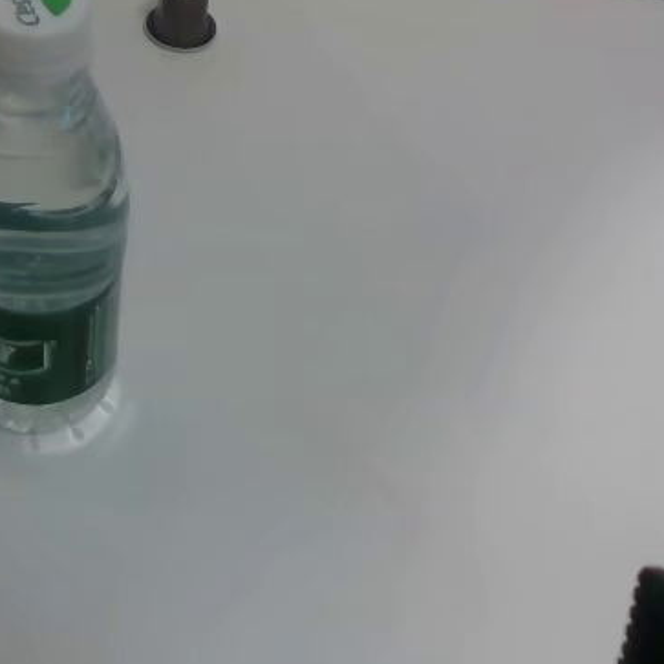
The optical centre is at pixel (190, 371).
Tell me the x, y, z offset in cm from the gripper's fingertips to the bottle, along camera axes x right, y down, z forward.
(-4.8, -8.4, 19.6)
